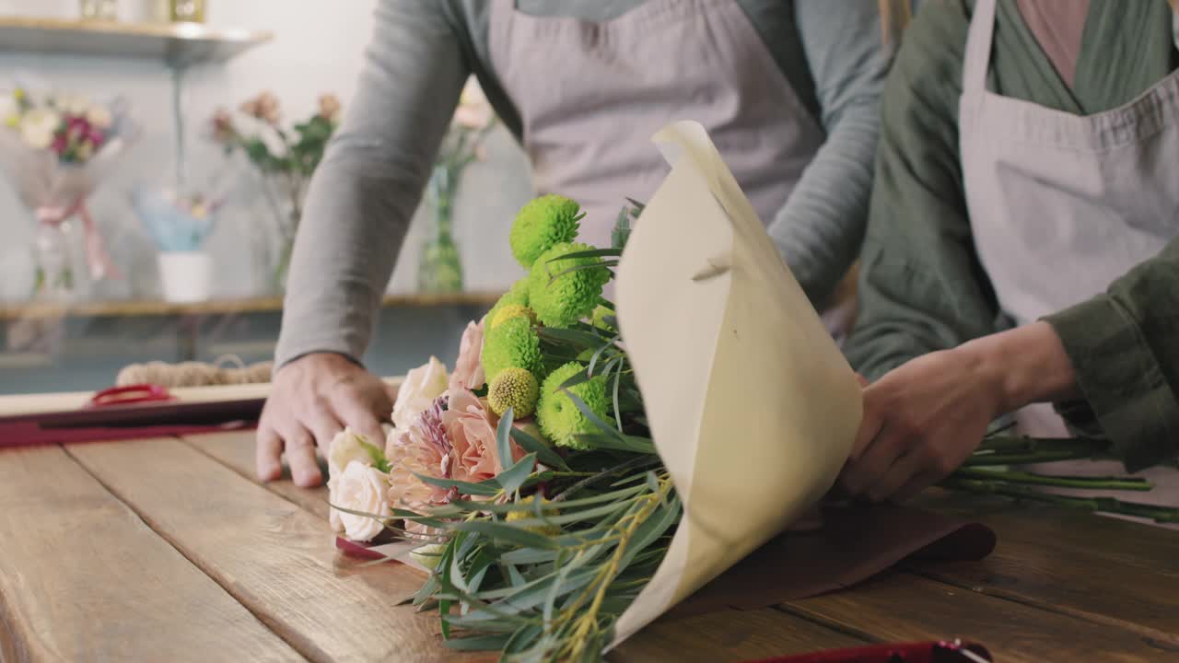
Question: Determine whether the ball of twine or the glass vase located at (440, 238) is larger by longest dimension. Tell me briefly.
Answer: The glass vase, at its longest.

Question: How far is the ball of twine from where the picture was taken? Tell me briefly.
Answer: Roughly 2.14 metres.

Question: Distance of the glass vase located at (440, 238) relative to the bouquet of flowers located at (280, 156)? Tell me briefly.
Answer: roughly 0.41 metres

